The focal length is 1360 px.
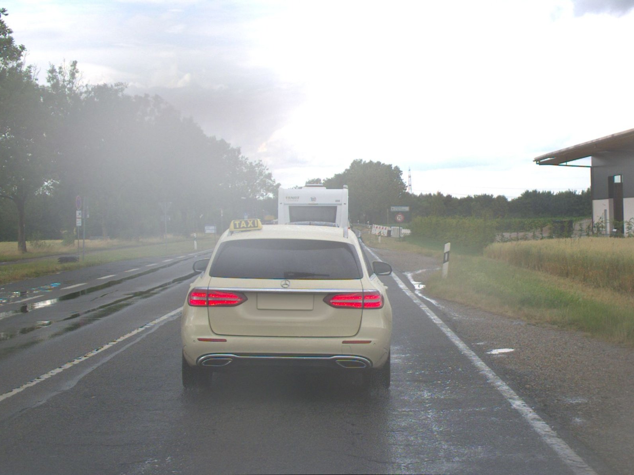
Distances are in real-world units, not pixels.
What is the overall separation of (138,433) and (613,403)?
453 centimetres

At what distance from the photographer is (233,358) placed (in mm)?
10838

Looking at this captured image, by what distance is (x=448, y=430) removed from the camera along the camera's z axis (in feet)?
32.3

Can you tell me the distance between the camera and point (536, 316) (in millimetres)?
21539

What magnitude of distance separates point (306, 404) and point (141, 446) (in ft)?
6.98

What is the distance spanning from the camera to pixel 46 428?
10024 millimetres

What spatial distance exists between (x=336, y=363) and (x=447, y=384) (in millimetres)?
2084

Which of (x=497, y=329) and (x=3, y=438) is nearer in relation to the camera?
(x=3, y=438)

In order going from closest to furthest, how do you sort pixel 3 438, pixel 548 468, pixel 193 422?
pixel 548 468 < pixel 3 438 < pixel 193 422

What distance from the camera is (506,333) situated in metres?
19.1

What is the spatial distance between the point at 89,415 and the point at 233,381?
1.17m

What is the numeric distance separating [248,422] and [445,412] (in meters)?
1.55

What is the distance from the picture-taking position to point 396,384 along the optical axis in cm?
1121

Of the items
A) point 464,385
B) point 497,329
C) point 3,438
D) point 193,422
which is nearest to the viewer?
point 3,438

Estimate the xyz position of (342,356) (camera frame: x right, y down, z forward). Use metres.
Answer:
(0.21, 0.94, 10.84)

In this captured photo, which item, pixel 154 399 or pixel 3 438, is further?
pixel 154 399

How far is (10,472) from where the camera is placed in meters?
8.04

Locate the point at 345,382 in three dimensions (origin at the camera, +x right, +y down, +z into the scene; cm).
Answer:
(23, 115, 1085)

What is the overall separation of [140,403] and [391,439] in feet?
6.81

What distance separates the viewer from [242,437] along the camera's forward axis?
35.4ft

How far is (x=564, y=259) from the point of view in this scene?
139ft

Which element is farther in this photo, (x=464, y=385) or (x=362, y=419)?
(x=464, y=385)

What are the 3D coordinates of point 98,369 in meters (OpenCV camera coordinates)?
(-2.21, 1.33, 13.75)
